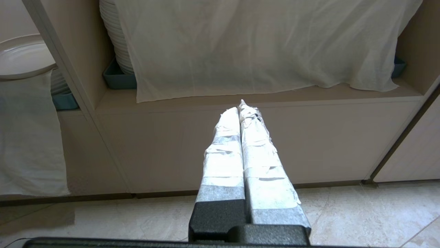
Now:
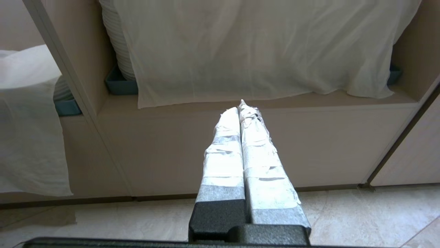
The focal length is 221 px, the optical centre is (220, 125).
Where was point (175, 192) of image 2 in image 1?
[175, 189]
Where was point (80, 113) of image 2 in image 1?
[78, 108]
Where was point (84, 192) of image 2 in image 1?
[82, 189]
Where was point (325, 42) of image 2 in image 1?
[327, 34]
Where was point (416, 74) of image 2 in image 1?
[421, 67]
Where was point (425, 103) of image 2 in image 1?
[430, 96]
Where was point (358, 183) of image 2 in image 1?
[361, 179]
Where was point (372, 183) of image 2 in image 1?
[375, 179]
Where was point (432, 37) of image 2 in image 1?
[439, 28]
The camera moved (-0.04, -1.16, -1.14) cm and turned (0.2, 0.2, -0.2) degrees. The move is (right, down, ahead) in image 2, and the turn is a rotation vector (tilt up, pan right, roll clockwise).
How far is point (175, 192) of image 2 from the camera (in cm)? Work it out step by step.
Same point in image 1: (175, 189)
Lens distortion: small
Without the rotation = (175, 189) rotated by (-0.2, -0.2, 0.2) degrees = (174, 190)
Shift in y = 190 − 192 = -2 px, too small to triangulate
Estimated depth ≈ 74.8 cm
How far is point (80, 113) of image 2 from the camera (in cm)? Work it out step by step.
Same point in image 1: (78, 108)
Lens distortion: small
Without the rotation = (78, 108) rotated by (-0.2, -0.2, 0.2) degrees = (77, 108)
Shift in y = 108 − 113 = -5 px, too small to triangulate
Estimated depth ≈ 52.5 cm
